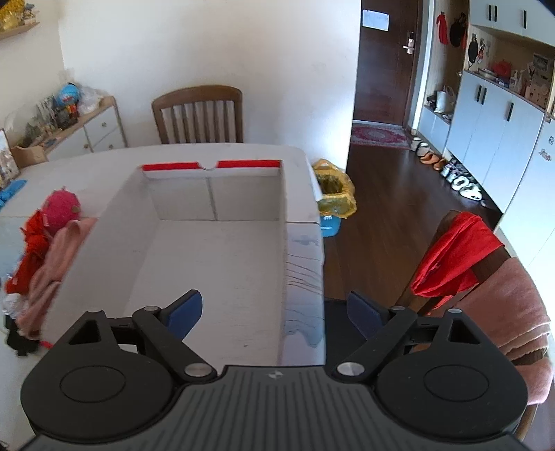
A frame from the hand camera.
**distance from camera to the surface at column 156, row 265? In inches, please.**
13 inches

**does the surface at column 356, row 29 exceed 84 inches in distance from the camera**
no

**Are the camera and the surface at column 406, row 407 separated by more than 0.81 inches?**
yes

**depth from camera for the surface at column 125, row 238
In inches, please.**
12 inches

